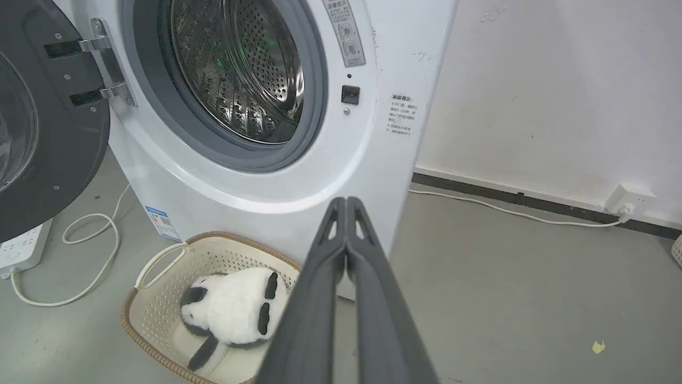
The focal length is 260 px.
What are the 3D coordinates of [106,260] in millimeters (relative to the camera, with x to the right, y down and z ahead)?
(-617, 187, 672)

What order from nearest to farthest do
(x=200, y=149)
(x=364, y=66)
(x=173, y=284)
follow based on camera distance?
1. (x=364, y=66)
2. (x=200, y=149)
3. (x=173, y=284)

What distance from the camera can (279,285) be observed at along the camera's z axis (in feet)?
1.71

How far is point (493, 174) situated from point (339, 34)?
2.538ft

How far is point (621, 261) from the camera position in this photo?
0.71m

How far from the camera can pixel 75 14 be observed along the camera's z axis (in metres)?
0.37

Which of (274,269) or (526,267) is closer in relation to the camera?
(274,269)

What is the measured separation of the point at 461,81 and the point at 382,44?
1.931 feet

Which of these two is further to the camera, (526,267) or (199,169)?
(526,267)

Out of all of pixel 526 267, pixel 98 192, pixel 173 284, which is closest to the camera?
pixel 173 284

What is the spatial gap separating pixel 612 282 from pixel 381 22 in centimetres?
90.0

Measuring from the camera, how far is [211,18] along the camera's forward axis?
1.409 ft

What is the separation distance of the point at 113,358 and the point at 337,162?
0.60 metres

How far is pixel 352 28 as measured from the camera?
28.2 centimetres

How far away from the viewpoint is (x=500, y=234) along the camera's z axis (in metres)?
0.78

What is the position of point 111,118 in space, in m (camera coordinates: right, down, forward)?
(-0.432, -0.135, 0.482)

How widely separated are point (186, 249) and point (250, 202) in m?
0.18

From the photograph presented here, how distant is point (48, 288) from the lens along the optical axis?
60.3 cm

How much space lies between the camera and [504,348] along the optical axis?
54.1 cm

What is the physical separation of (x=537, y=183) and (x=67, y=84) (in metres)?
1.15

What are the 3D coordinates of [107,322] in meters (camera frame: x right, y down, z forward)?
(-0.511, 0.294, 0.554)

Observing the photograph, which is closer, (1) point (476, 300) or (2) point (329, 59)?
(2) point (329, 59)

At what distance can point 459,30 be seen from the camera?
676mm
